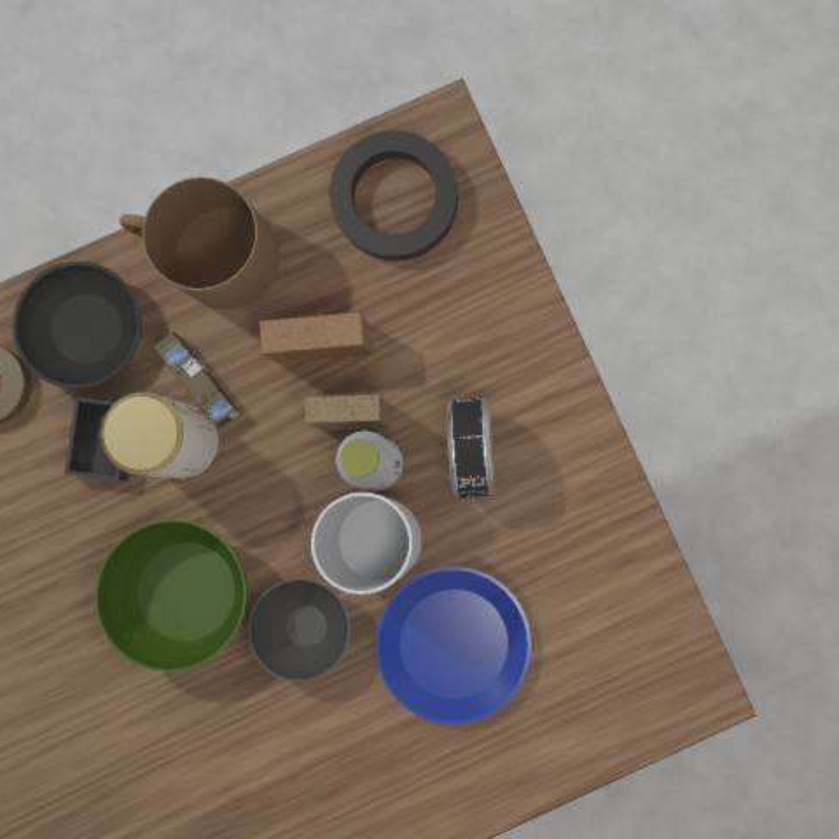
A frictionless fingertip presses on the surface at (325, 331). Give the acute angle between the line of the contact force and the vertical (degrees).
Around 0°
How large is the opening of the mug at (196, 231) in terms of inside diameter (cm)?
Around 9cm
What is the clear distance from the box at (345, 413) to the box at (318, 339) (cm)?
Around 4cm
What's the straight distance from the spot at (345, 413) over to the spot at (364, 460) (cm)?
Around 6cm
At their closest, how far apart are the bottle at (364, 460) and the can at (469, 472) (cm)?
Around 5cm
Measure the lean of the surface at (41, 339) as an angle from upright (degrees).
Around 54°
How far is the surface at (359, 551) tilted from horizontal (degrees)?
Around 0°
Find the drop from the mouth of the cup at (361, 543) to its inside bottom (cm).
Around 12cm
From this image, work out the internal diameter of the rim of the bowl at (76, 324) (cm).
Around 11cm
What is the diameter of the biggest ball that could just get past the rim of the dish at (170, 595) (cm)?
Around 12cm
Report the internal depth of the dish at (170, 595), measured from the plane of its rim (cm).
Around 5cm
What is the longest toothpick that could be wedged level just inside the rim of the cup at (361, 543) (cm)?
Around 8cm
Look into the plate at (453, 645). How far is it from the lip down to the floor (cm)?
Around 1cm
